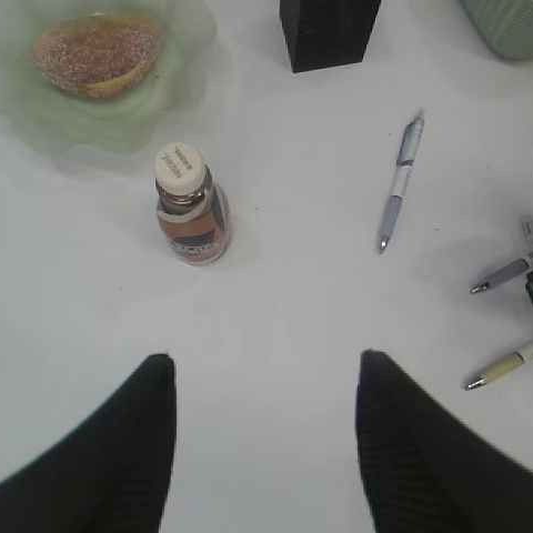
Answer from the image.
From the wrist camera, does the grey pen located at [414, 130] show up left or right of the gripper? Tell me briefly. Right, judging by the image.
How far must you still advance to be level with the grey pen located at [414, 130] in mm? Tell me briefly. 425 mm ahead.
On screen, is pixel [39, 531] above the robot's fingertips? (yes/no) No.
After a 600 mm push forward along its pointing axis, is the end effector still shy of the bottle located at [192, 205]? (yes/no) No.
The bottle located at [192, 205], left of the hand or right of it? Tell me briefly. Pretty sure it's left.
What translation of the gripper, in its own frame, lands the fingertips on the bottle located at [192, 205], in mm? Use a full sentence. Move the gripper 47 mm to the left, 34 mm down and 255 mm forward.
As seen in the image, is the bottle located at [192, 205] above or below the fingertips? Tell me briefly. In the image, the bottle located at [192, 205] is above the fingertips.
